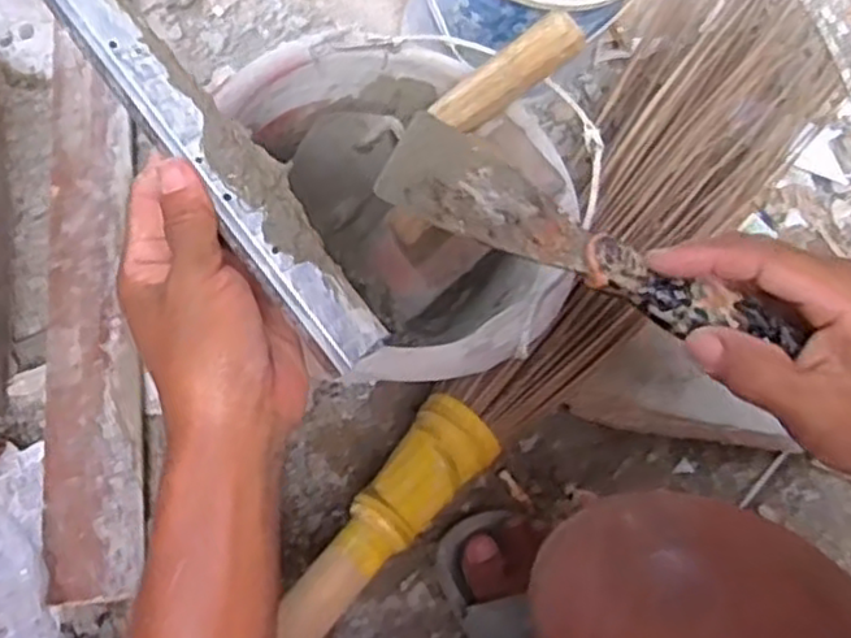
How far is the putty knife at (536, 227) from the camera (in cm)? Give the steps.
Edge pixels: (394, 148), (799, 352)
True size parallel to the image plane ≈ 19.4 cm
Size in the image = √((799 - 394)² + (352 - 148)²) = 453 px
Focal length ≈ 830 px
Depth = focal length · true size / size in the image = 830 · 19.4 / 453 = 35.5 cm
